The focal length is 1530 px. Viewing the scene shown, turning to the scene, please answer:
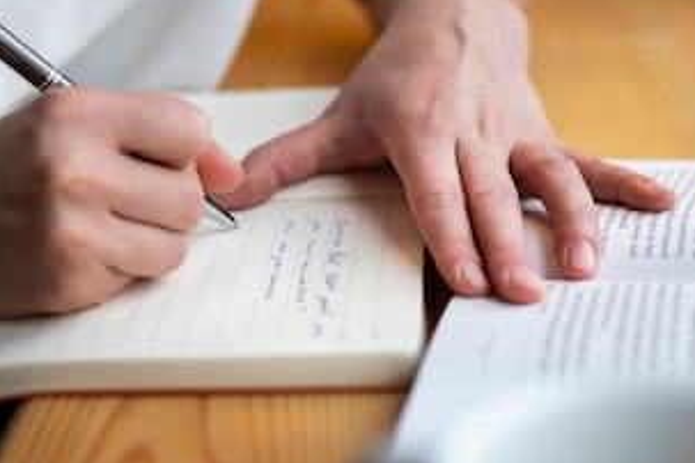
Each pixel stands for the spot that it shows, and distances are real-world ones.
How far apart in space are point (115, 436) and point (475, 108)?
29 cm

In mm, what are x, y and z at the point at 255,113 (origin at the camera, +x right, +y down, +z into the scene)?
(-51, -66, 854)

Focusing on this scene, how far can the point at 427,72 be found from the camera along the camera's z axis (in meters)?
0.77

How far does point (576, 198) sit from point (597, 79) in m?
0.37

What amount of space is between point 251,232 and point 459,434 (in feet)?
1.13

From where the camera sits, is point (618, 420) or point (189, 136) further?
point (189, 136)

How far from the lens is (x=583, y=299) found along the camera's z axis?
0.59 m

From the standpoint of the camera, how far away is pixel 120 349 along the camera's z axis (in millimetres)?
572

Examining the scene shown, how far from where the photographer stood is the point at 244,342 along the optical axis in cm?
57

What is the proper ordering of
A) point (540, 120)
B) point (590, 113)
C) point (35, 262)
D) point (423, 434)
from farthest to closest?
1. point (590, 113)
2. point (540, 120)
3. point (35, 262)
4. point (423, 434)

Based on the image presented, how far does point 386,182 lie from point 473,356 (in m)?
0.21

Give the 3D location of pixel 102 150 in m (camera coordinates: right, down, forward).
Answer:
(-0.10, -0.03, 0.61)

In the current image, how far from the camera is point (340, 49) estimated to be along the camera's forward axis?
1104 mm

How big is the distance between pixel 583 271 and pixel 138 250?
177 mm

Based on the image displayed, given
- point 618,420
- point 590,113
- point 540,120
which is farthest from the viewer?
point 590,113

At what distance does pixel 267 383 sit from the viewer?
1.85ft

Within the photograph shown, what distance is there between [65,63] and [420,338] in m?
0.43

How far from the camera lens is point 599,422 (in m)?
0.37

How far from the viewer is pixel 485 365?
54cm

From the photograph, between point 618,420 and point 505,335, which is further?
point 505,335

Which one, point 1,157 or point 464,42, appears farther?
point 464,42

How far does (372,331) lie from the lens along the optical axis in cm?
58

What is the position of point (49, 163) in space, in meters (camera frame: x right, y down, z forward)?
(-0.12, -0.03, 0.59)
